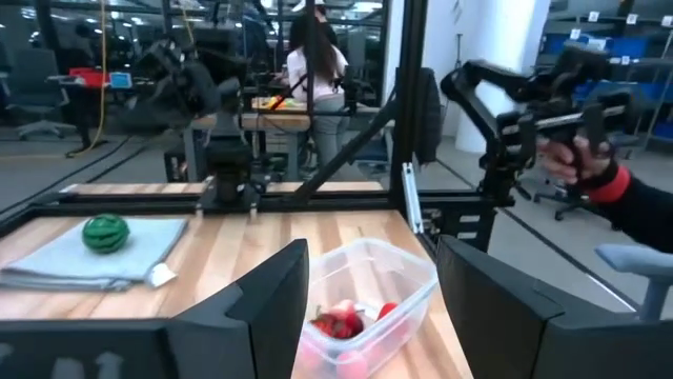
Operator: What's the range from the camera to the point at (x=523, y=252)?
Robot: 2.42 metres
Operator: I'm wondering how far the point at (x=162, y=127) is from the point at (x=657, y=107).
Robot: 6.36 metres
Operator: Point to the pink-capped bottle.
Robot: not in the image
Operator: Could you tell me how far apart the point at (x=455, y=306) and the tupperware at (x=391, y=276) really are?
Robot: 0.35 metres
